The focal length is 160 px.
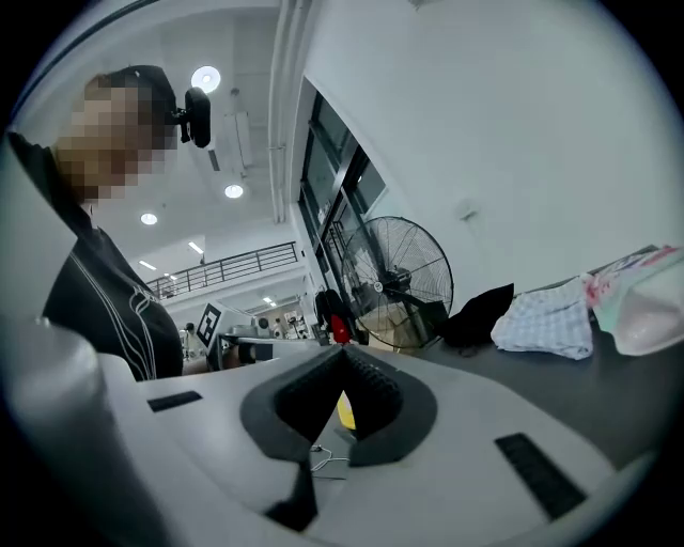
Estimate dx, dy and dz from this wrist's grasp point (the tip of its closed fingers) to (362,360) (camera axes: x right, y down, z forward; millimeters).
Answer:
(18, -1, -24)

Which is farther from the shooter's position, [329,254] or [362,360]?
[329,254]

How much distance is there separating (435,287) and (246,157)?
5.692 metres

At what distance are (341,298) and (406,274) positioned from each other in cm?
297.2

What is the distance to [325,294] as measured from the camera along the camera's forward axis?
3681 mm

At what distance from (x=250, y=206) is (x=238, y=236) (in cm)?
130.9

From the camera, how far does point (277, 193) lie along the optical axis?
5.389m

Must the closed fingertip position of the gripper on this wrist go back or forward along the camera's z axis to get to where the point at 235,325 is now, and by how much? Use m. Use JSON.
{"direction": "forward", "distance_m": 0.081}

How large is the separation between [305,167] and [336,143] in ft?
6.916

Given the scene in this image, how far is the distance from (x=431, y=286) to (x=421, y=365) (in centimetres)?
83.0

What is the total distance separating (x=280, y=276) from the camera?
5831 millimetres

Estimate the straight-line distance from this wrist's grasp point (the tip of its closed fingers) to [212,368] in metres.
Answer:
0.171

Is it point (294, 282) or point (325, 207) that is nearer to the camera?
point (325, 207)

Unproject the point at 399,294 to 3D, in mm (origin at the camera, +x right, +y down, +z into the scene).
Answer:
(333, 160, 936)

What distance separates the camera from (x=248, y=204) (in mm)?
5517

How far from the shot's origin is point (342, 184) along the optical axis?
2387mm

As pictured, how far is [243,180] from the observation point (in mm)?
4490

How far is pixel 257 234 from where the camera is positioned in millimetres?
6154

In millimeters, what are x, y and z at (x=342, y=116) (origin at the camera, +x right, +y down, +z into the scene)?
(-14, -1671, 1403)

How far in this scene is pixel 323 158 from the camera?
318.5 centimetres

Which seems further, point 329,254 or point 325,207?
point 329,254

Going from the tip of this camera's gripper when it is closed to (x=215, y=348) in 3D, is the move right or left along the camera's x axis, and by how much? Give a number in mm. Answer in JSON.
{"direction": "left", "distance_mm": 153}

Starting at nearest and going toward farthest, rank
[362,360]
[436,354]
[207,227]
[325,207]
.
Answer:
[362,360] → [436,354] → [325,207] → [207,227]

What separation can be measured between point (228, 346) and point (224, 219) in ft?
24.172

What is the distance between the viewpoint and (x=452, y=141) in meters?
0.642

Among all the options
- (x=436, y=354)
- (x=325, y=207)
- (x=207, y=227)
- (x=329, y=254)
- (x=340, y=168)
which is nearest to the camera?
(x=436, y=354)

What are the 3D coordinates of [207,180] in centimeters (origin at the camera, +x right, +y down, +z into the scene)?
(-424.1, -274.1, 378.4)
